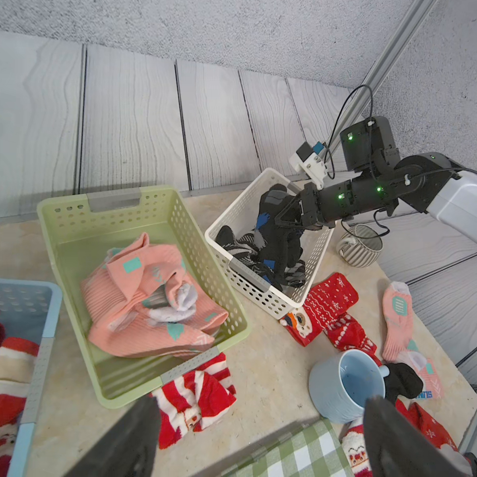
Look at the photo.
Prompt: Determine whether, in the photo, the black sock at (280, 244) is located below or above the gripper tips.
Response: above

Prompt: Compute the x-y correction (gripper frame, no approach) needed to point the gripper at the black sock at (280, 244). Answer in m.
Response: right 0.050, then down 0.126

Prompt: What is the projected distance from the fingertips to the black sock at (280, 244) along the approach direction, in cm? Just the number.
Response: 38.9

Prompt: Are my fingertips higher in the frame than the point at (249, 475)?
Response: yes

